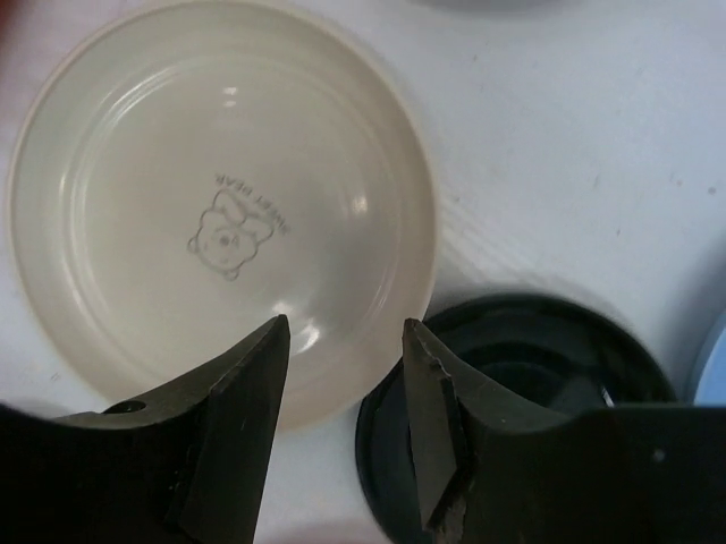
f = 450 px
what's the real distance point column 217, row 349 to point column 457, row 509
Round it. Don't use digits.

eighteen centimetres

Estimate the true distance between point column 162, row 379 and point column 175, row 305. Round it. Don't use digits.

four centimetres

Check whether the distance from the camera to point column 217, row 349 is below 30 centimetres. Return a boolean.

true

